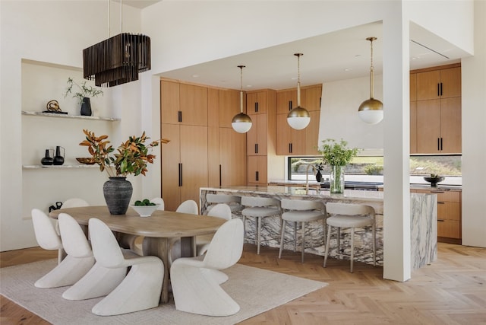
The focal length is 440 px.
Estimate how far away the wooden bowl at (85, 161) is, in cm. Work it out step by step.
Edge pixels: (75, 159), (94, 163)
Real size ~ 30.5 cm
Size in pixels = sqrt((94 - 75)**2 + (163 - 159)**2) = 19 px
Distance = focal length * real size / size in pixels = 440 * 30.5 / 19 = 706.3 cm
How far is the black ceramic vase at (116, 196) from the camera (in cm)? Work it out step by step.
Edge pixels: (117, 176), (117, 215)
Real size ~ 38.4 cm
Size in pixels = 215 - 176 = 39 px
Distance = focal length * real size / size in pixels = 440 * 38.4 / 39 = 433.2 cm
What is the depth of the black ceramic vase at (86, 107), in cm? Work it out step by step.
Edge pixels: (86, 97), (86, 116)
Real size ~ 29.9 cm
Size in pixels = 116 - 97 = 19 px
Distance = focal length * real size / size in pixels = 440 * 29.9 / 19 = 692.4 cm
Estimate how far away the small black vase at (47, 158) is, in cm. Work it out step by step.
Edge pixels: (47, 148), (47, 165)
Real size ~ 24.5 cm
Size in pixels = 165 - 148 = 17 px
Distance = focal length * real size / size in pixels = 440 * 24.5 / 17 = 634.1 cm
